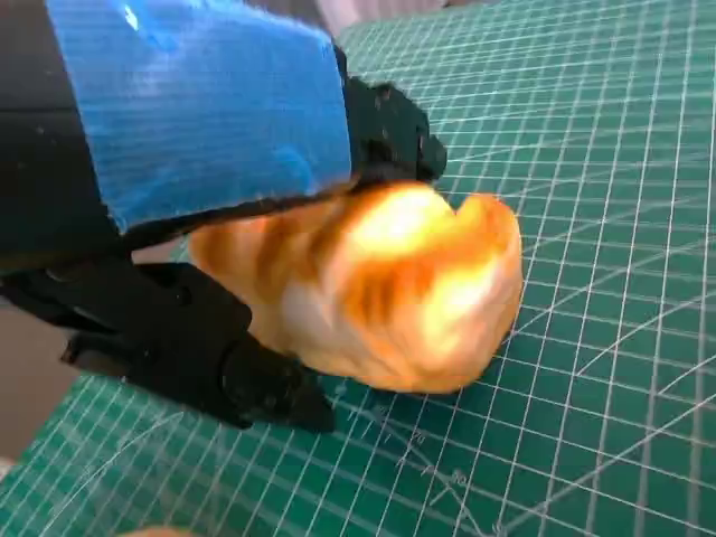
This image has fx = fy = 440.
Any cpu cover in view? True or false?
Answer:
false
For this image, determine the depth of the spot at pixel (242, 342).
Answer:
92 mm
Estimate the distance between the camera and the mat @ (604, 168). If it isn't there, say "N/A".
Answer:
160 mm
